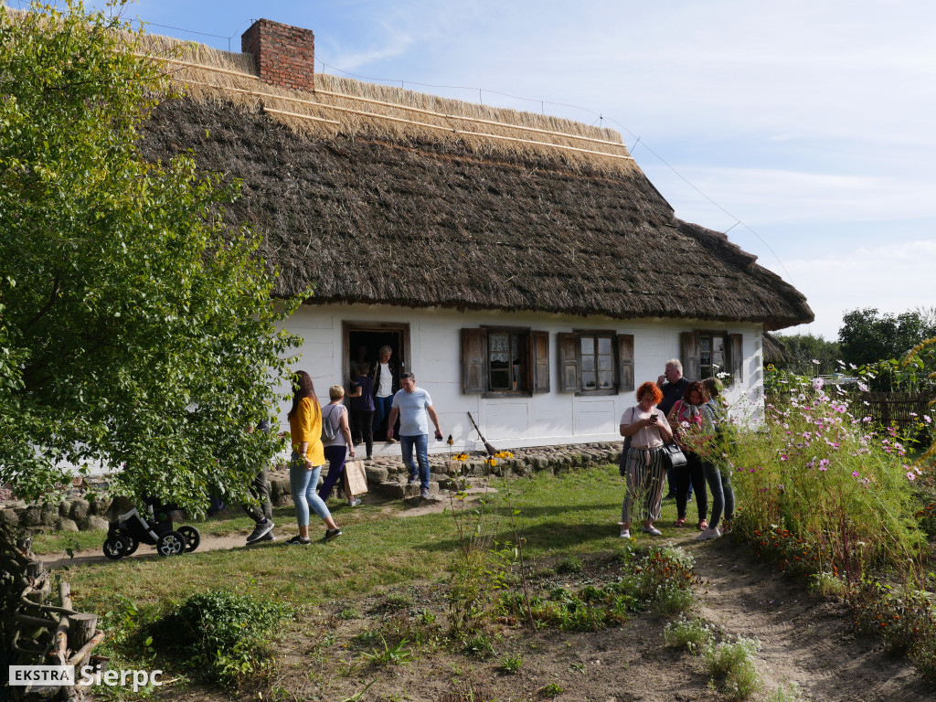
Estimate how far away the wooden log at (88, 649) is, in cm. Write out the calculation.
Opposite edges: (69, 664), (103, 632)
Actual size: about 23.3 cm
Size in pixels = sqrt((103 - 69)^2 + (664 - 632)^2) = 47 px
Focal length: about 750 px
Distance from the camera = focal length * actual size / size in pixels = 750 * 23.3 / 47 = 371.8 cm
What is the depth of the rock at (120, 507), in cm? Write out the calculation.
Opposite edges: (107, 517), (133, 497)
Actual size: about 35.9 cm
Size in pixels = sqrt((133 - 107)^2 + (517 - 497)^2) = 33 px
Distance from the camera = focal length * actual size / size in pixels = 750 * 35.9 / 33 = 815.9 cm
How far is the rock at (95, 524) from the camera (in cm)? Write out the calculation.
Opposite edges: (79, 522), (108, 523)
Actual size: about 30.5 cm
Size in pixels = sqrt((108 - 79)^2 + (523 - 522)^2) = 29 px
Distance from the camera = focal length * actual size / size in pixels = 750 * 30.5 / 29 = 788.8 cm
